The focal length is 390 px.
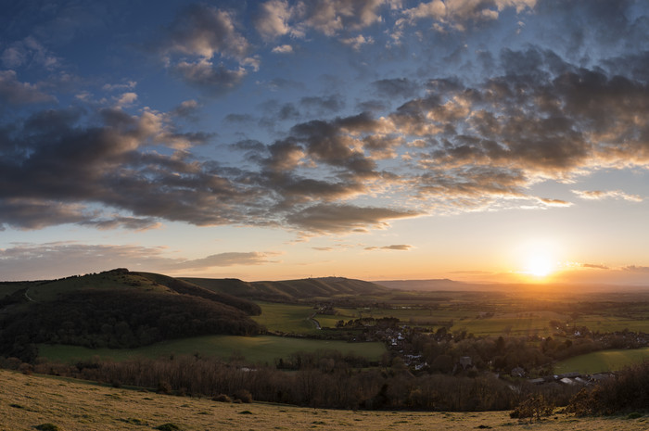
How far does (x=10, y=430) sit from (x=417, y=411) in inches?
2749

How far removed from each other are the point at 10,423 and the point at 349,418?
4067 centimetres

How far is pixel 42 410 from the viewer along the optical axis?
3128 cm

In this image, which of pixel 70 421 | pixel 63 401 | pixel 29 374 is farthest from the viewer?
pixel 29 374

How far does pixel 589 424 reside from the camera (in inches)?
1399

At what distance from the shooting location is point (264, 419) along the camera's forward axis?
44750 mm

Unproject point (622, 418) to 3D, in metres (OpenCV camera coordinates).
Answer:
(27.95, 19.04, 36.81)

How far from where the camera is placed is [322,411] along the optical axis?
63.8m

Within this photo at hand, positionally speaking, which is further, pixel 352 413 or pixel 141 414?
pixel 352 413

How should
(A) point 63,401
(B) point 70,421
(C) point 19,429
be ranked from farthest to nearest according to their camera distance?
(A) point 63,401, (B) point 70,421, (C) point 19,429

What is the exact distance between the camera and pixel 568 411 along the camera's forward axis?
152ft

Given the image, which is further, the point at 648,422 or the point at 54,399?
the point at 54,399

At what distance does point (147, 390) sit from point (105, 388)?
1123 centimetres

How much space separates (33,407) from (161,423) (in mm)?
9947

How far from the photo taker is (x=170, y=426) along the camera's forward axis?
32.2 meters

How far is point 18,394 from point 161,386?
119 ft

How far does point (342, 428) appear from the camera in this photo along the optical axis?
135 feet

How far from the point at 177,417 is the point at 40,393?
1399 centimetres

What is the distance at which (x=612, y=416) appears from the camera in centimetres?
3984

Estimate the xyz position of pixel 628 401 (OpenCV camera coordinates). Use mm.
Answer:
(33547, 20589, 43375)

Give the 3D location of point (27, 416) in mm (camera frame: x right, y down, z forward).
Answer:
(-21275, 14405, 28109)

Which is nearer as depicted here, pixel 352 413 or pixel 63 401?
pixel 63 401

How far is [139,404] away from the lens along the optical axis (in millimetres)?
44594
